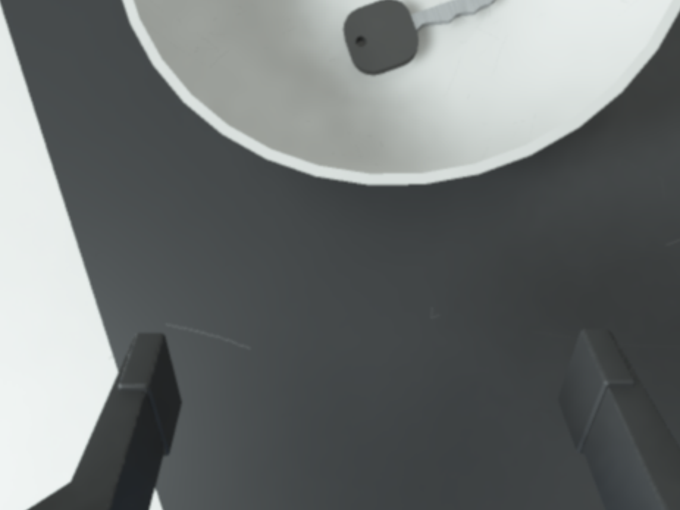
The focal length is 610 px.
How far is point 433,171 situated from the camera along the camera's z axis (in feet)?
0.554

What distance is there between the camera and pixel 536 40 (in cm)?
20.6

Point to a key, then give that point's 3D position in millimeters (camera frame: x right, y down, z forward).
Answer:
(400, 30), at (21, -78, 212)

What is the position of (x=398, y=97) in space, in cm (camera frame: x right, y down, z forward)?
(2.0, -5.4, 21.3)

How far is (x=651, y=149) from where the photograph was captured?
0.209 meters

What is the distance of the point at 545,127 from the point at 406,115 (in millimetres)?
50

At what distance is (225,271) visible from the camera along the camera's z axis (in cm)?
21.5

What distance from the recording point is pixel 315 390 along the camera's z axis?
20.7 centimetres

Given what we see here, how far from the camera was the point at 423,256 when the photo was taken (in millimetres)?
210

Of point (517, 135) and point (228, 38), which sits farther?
point (228, 38)

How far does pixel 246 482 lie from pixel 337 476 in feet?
0.102

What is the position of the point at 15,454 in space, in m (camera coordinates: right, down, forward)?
(-0.115, 0.071, 0.213)

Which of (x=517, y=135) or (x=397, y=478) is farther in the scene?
(x=397, y=478)

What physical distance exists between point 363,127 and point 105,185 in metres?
0.097

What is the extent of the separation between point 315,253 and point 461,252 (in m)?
0.051

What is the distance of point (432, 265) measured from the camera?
0.209 meters

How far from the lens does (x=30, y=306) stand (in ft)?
0.719

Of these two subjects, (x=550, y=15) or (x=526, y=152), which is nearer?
(x=526, y=152)
